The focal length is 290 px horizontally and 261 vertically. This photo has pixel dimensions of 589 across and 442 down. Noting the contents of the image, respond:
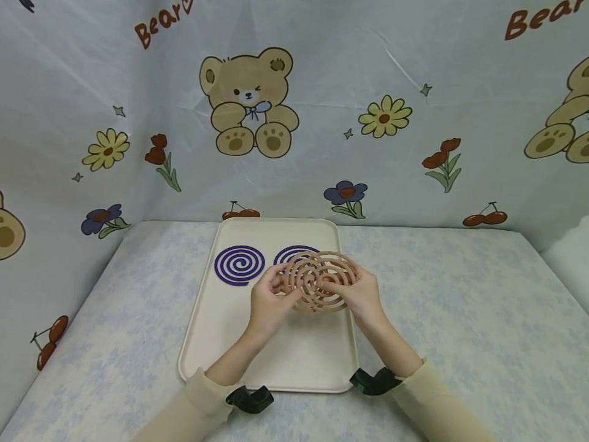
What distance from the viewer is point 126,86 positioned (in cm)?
45.5

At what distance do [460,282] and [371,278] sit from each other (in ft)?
0.948

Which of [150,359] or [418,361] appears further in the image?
[150,359]

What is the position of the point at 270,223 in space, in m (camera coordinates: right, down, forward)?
(-0.064, 0.007, 0.753)

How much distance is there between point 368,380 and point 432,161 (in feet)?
1.576

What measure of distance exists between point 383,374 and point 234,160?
0.508 meters

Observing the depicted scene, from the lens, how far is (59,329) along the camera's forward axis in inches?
20.28

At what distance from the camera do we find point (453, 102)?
51.4 cm

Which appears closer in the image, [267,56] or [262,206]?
[267,56]

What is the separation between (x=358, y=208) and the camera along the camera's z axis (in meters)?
0.721

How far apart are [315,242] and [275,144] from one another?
27.8 centimetres

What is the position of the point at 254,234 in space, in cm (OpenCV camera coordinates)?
(-10.2, 3.7, 72.4)

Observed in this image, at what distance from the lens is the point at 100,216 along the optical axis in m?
0.592

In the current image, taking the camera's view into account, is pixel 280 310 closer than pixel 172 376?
Yes

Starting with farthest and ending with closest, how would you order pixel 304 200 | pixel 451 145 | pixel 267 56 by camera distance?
pixel 304 200 > pixel 451 145 > pixel 267 56

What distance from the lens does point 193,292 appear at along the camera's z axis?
1.945 ft

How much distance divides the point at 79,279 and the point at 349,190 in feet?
2.002

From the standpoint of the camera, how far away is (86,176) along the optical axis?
469 mm

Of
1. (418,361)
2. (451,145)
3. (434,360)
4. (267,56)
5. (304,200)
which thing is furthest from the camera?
(304,200)

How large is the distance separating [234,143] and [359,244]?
389 millimetres

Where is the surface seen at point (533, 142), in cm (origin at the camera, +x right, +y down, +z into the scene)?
(47.0, -17.1, 59.0)

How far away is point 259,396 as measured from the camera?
407 millimetres

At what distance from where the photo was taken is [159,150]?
62.8cm
